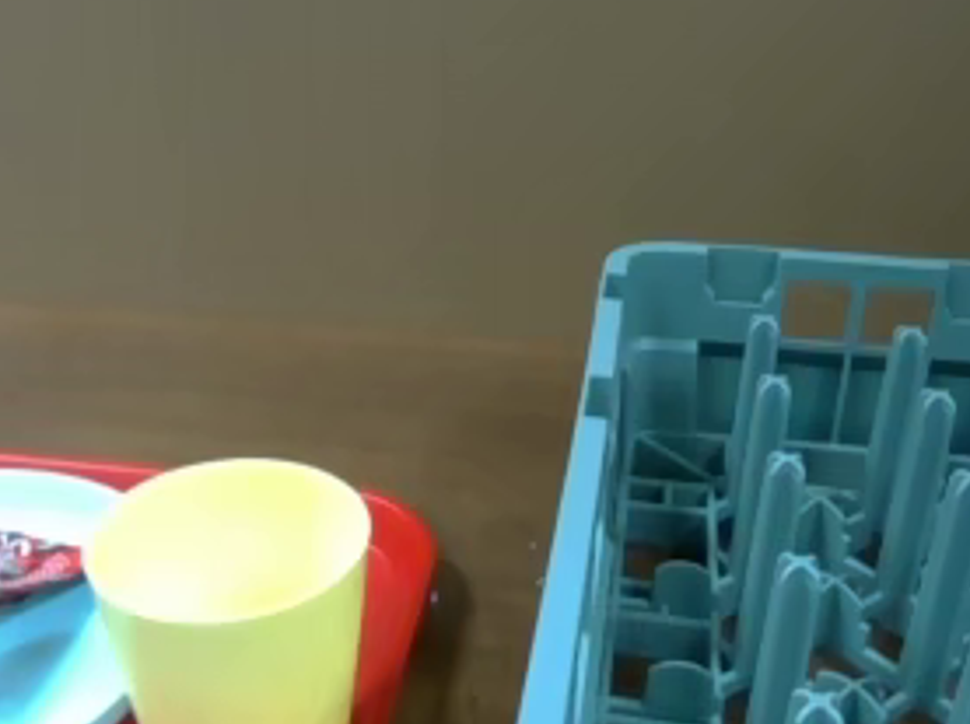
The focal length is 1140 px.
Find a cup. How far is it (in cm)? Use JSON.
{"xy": [236, 627], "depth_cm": 28.0}
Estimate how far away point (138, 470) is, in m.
0.47
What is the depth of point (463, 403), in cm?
56.1
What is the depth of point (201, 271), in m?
0.64
